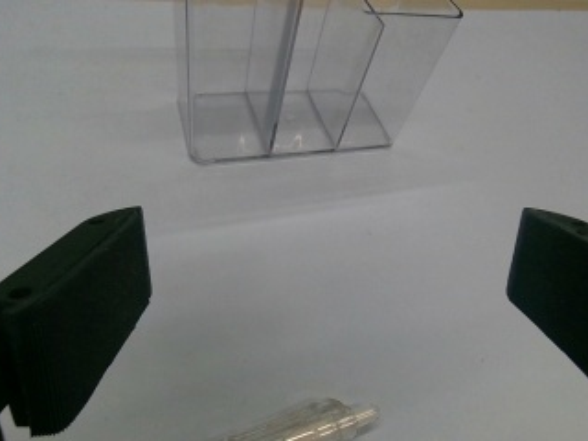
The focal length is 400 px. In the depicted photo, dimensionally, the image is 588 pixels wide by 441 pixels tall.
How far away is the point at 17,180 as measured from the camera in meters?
0.19

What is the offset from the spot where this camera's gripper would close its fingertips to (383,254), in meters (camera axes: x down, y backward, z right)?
(0.016, -0.097, 0.034)

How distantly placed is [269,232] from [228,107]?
0.07m

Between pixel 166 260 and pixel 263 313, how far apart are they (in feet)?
0.17

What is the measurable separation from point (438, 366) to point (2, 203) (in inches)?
8.34

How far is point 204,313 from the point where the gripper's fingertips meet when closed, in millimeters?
87

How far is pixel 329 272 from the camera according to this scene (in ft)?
0.64

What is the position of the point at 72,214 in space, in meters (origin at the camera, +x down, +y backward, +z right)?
(-0.003, -0.189, -0.104)

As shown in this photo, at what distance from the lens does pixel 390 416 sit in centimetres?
15.9

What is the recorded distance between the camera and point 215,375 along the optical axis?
0.515ft

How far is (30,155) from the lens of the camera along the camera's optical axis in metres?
0.20

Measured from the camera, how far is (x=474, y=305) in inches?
7.84

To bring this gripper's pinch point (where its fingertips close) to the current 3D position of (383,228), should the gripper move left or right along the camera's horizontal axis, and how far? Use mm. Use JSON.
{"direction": "right", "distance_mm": 37}

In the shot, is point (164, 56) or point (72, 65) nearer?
point (72, 65)

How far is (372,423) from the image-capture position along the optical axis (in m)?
0.16

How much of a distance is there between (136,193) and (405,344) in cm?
14.9

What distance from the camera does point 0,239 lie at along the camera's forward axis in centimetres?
17.5

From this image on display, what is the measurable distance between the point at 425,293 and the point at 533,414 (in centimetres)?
6.8

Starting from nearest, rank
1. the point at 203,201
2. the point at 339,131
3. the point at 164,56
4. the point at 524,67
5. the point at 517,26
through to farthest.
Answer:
1. the point at 203,201
2. the point at 339,131
3. the point at 164,56
4. the point at 524,67
5. the point at 517,26

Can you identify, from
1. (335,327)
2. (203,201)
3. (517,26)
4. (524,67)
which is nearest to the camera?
(335,327)

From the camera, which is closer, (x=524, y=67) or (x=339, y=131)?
(x=339, y=131)

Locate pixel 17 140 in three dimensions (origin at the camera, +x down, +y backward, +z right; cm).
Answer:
(-4.1, -20.9, -14.3)

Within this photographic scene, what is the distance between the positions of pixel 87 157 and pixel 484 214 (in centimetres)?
22.9

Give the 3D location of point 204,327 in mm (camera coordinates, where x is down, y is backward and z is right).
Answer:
(45, -168, -37)

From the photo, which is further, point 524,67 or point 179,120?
point 524,67

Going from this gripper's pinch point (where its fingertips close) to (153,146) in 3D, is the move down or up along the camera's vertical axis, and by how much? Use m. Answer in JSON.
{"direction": "up", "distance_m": 0.044}

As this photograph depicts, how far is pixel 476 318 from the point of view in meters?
0.20
